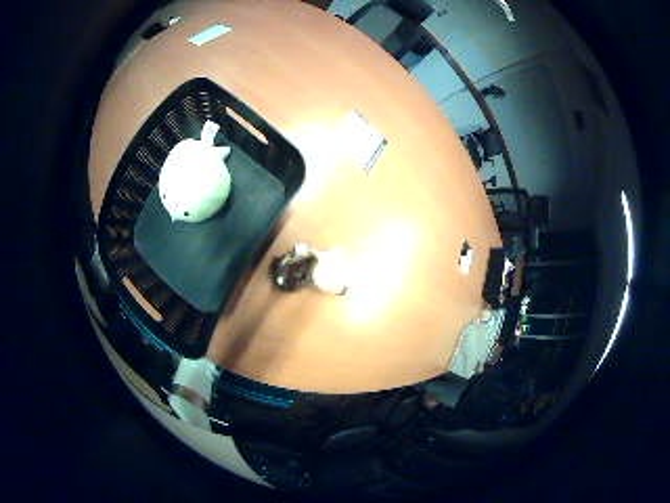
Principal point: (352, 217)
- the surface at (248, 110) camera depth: 169 millimeters
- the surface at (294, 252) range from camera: 265 millimeters
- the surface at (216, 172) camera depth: 177 millimeters
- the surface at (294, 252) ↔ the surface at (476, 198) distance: 1133 millimeters
